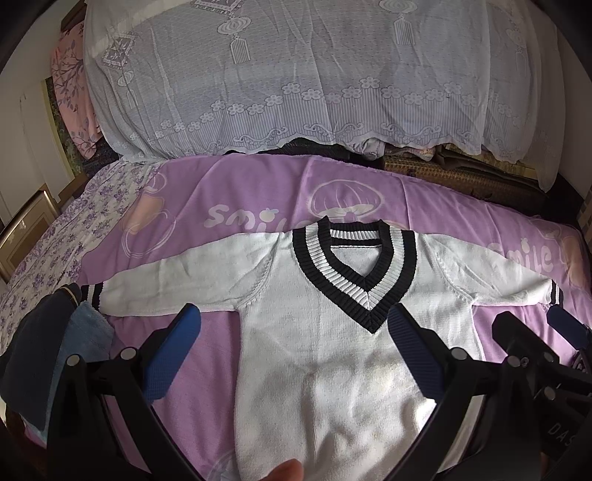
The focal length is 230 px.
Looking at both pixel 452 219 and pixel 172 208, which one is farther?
pixel 172 208

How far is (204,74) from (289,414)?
31.64 inches

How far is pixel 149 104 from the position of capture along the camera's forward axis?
0.564 m

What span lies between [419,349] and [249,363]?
23.0 centimetres

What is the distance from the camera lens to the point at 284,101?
1.827 ft

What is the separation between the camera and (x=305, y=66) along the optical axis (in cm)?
47.5

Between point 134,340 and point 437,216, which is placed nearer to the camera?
point 134,340

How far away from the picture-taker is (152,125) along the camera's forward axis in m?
0.627

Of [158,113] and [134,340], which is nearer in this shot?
[134,340]

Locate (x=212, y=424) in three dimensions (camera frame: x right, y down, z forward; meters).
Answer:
(-0.097, 0.216, 0.193)

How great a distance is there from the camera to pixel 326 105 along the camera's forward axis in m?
0.547

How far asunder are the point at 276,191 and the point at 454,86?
0.547 m

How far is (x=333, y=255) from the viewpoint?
37.8 cm

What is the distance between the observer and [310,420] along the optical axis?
0.194m

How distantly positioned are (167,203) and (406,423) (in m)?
0.640

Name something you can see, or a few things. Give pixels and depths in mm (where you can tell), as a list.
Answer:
- purple blanket [237,207]: 463 mm
- floral sheet [59,237]
- small white knit sweater [326,355]: 255 mm

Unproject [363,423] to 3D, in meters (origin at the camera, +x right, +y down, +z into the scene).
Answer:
(0.077, 0.200, 0.185)

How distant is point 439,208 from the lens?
1.345ft
